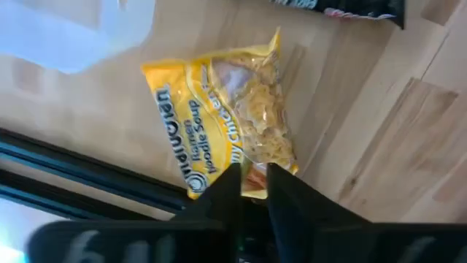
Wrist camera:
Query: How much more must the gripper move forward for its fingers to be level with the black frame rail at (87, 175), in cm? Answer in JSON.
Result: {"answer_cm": 10.7}
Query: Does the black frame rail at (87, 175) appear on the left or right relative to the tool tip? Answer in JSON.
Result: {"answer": "left"}
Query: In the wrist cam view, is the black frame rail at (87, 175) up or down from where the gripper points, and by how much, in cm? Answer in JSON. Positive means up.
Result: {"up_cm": -6.3}
